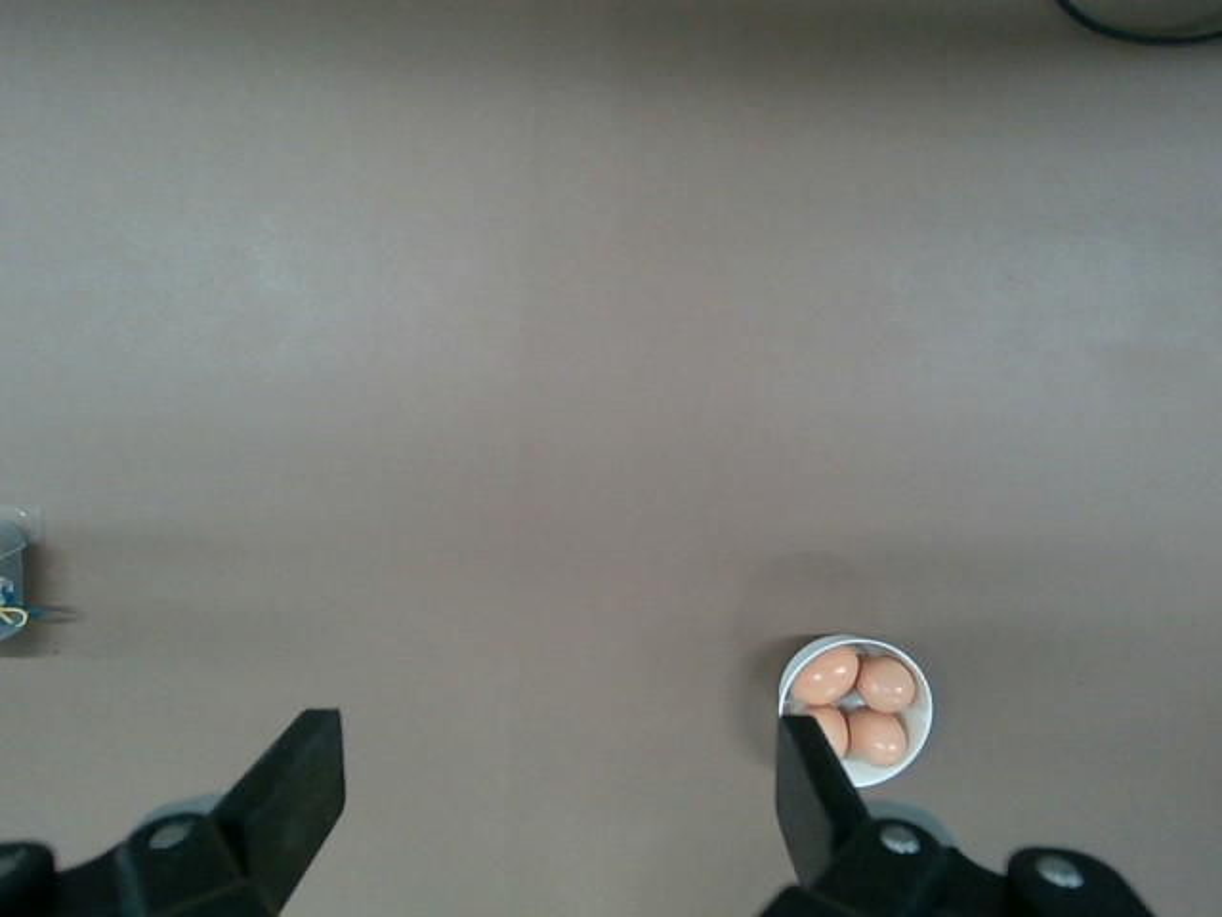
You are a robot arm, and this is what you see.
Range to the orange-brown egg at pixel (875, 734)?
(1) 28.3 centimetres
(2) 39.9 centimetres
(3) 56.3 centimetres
(3) 56.3 centimetres
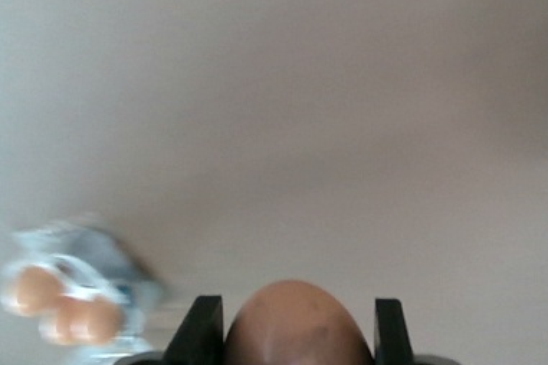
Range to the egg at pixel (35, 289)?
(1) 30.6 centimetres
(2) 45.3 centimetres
(2) 45.3 centimetres
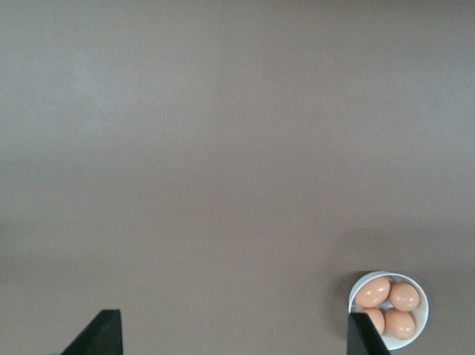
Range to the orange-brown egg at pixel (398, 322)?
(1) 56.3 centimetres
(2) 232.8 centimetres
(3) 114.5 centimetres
(1) 56.3 centimetres
